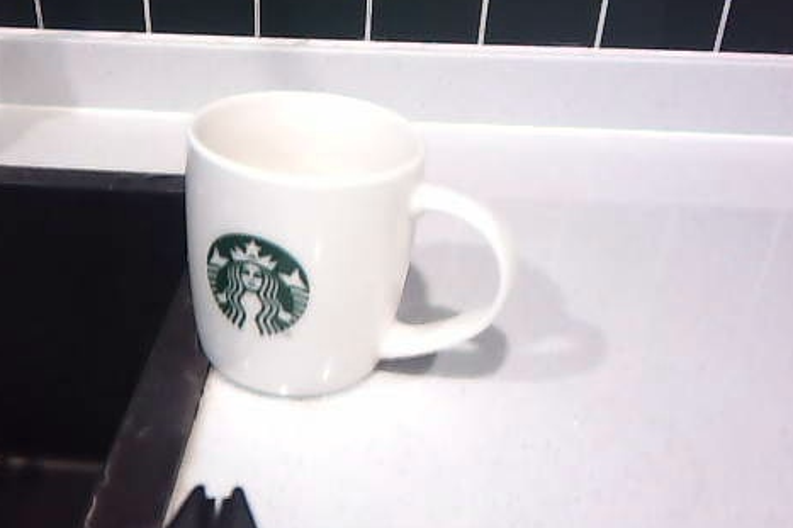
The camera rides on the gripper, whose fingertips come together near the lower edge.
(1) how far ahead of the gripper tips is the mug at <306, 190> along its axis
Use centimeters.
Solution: 15.2 cm.
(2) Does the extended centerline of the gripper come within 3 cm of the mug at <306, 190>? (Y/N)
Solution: N.
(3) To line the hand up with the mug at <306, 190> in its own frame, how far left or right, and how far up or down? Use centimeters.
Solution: 0.8 cm to the right, 3.9 cm down.
